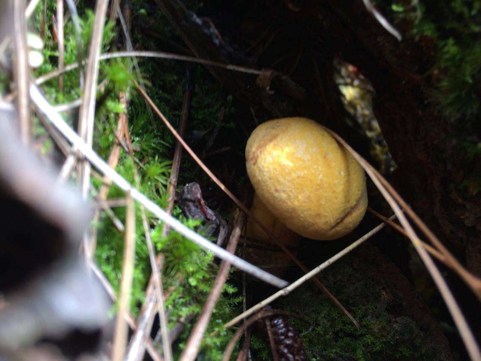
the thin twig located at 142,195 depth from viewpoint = 12.0 cm
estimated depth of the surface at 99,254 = 12.2 cm
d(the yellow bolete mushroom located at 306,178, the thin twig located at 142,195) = 4.5 cm
